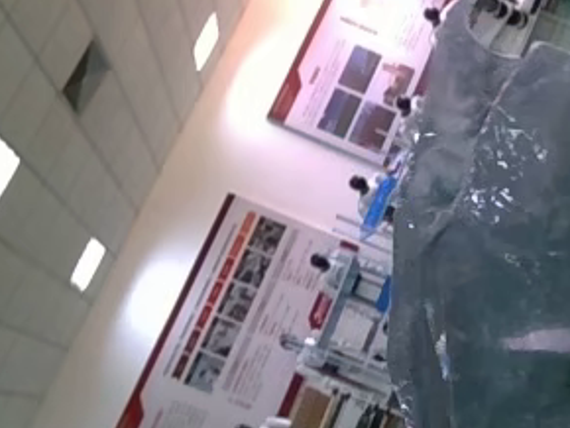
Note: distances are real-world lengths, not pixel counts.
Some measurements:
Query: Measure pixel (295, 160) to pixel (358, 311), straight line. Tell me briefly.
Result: Around 2.00 m.
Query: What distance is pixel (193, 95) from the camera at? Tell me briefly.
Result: Estimated at 8.78 m.
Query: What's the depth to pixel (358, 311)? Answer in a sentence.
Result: Pixel (358, 311) sits about 7.27 m away.
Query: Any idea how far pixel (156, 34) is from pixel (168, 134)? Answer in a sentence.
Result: It comes to 1.45 m.
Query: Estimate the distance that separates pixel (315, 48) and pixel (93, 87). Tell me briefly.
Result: About 2.95 m.
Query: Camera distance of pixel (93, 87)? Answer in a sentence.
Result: It's 6.65 m away.
